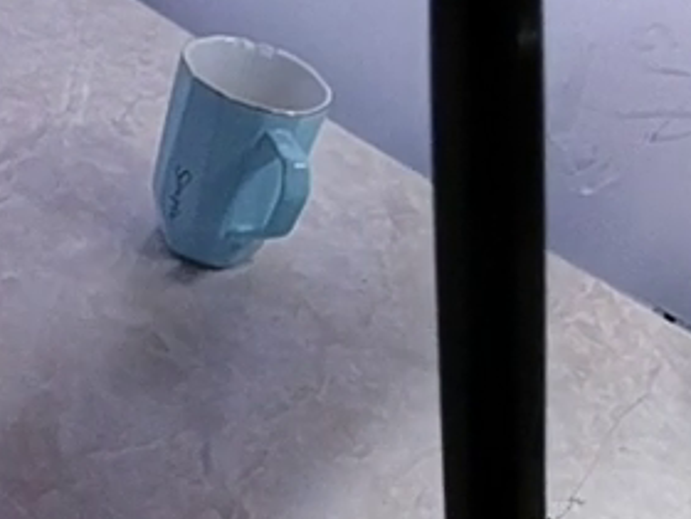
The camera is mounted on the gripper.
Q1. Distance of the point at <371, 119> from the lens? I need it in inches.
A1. approximately 30.6 inches

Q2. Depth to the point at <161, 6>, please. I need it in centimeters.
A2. approximately 85.3 centimeters

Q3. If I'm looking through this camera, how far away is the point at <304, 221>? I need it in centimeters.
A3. approximately 57.0 centimeters

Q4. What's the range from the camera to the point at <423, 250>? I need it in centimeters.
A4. approximately 59.4 centimeters

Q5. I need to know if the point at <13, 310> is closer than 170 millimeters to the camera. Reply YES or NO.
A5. NO

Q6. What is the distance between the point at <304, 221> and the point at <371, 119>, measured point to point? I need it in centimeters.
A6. approximately 23.5 centimeters

